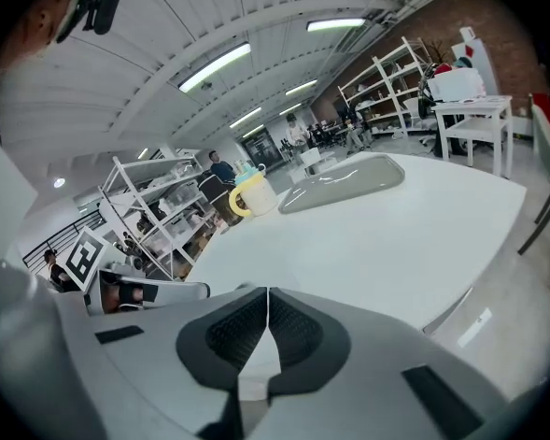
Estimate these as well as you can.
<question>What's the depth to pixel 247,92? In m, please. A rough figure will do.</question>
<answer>The camera is 3.14 meters from pixel 247,92.</answer>
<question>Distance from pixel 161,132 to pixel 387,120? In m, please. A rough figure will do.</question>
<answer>Just about 5.84 meters.</answer>
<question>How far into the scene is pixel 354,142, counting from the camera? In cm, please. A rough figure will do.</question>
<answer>It's about 314 centimeters away.</answer>
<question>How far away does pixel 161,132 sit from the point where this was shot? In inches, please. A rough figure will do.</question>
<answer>Its depth is about 97 inches.</answer>
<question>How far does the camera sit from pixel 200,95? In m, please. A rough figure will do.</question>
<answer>The depth is 2.23 meters.</answer>
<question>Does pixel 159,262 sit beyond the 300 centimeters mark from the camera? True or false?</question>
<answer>False.</answer>
